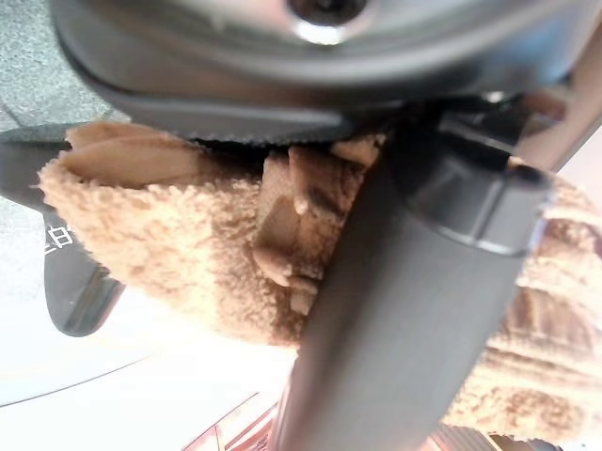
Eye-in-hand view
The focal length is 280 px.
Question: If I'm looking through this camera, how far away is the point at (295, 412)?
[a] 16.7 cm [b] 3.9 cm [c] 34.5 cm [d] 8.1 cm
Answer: [d] 8.1 cm

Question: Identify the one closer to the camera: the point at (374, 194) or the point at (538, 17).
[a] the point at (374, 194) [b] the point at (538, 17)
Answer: [b] the point at (538, 17)

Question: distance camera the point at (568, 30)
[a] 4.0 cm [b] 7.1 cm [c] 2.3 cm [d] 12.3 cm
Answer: [a] 4.0 cm

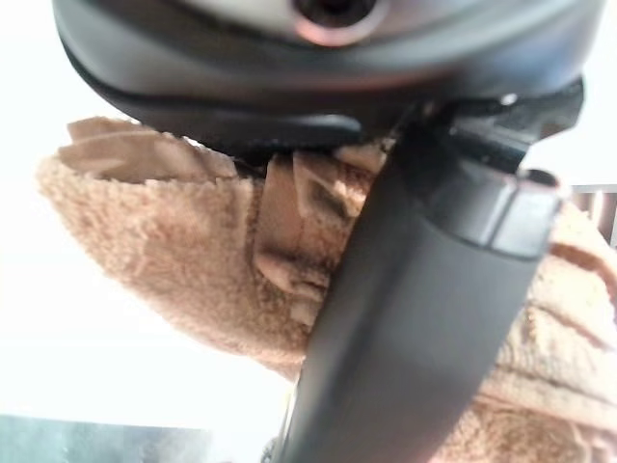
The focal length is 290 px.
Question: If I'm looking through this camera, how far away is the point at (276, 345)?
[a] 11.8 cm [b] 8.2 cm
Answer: [b] 8.2 cm

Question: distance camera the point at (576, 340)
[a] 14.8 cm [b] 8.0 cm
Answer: [b] 8.0 cm

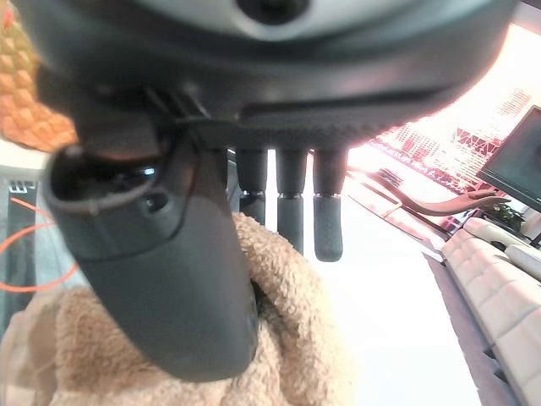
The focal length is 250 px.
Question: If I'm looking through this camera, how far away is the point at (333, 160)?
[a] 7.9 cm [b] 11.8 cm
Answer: [b] 11.8 cm

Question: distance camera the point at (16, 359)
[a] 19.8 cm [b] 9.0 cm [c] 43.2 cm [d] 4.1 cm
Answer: [b] 9.0 cm

